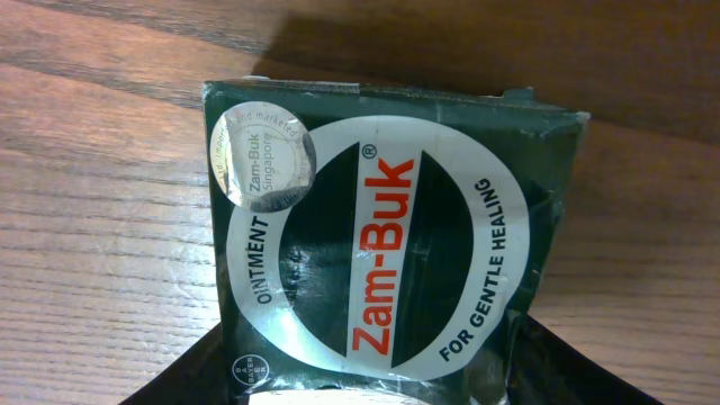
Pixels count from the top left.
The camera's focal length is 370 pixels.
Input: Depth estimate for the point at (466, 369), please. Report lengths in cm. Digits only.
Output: 7.5
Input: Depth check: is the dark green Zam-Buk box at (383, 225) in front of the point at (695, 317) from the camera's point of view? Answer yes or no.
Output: yes
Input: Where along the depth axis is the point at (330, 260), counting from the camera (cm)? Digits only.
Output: 6.7
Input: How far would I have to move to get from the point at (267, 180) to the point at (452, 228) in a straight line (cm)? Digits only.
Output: 3.4
